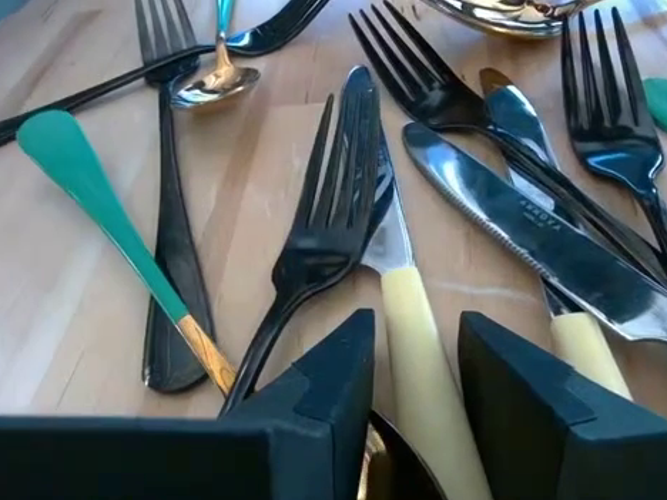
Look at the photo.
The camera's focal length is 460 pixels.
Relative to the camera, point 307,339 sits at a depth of 121mm.
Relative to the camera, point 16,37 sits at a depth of 270mm.
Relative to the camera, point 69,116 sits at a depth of 190mm.
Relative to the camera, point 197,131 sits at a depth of 187mm.
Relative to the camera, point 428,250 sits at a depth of 131mm.
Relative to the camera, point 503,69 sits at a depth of 173mm.
